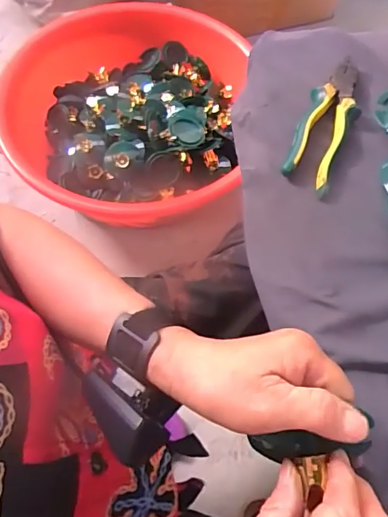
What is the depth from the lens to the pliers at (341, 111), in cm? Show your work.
Edge pixels: (357, 73), (314, 188)
Physical size parallel to the image plane: about 14.0 cm
Apparent size = sqrt((357 - 314)^2 + (188 - 73)^2) = 123 px
Focal length: about 440 px
Depth = focal length * physical size / apparent size = 440 * 14.0 / 123 = 50.1 cm
